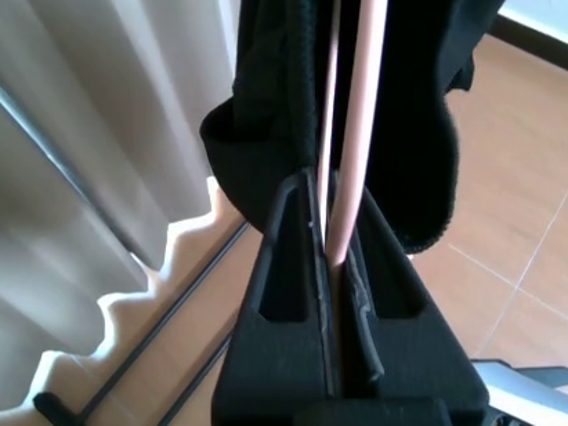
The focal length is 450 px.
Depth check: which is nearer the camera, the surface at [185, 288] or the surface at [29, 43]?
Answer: surface at [29, 43]
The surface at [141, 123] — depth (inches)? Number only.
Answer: 33.7
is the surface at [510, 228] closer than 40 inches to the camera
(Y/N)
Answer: N
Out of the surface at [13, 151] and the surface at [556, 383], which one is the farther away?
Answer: surface at [556, 383]
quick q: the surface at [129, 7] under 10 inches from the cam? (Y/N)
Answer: N
